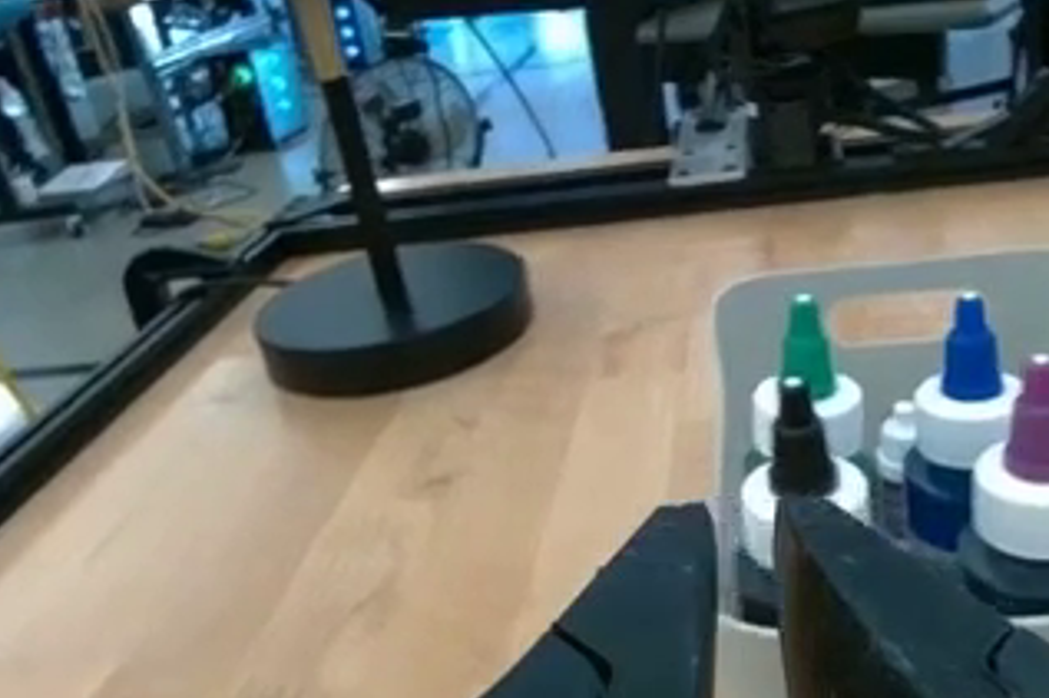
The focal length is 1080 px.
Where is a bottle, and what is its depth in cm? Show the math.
Pixel: (1040, 557)
Edge pixels: (1044, 358), (1044, 613)
Size in the image = 613 - 358 = 255 px
Real size: about 5.4 cm
Depth = focal length * real size / size in the image = 1080 * 5.4 / 255 = 22.9 cm
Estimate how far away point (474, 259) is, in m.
0.64
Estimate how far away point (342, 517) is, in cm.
44.8
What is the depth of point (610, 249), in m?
0.70
